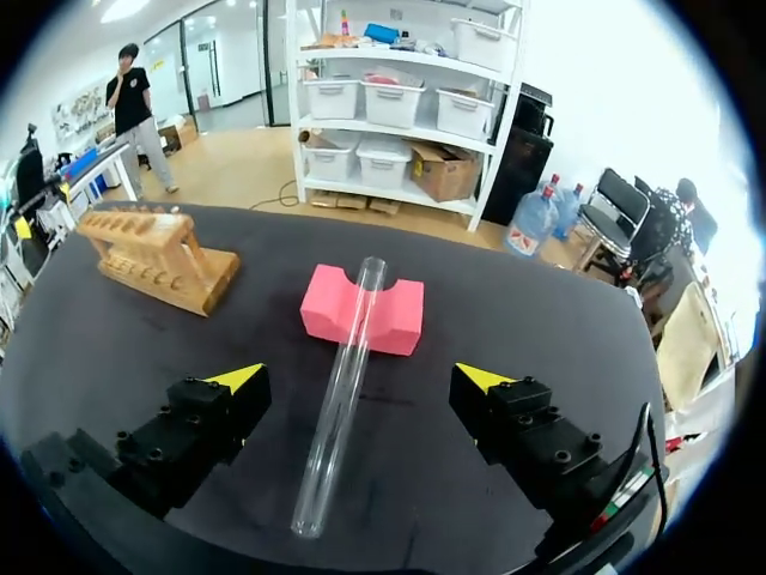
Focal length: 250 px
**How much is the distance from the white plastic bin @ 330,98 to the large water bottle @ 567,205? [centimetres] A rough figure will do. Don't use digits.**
One hundred sixty-nine centimetres.

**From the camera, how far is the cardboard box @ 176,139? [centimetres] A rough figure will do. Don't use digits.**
Two hundred forty-six centimetres.

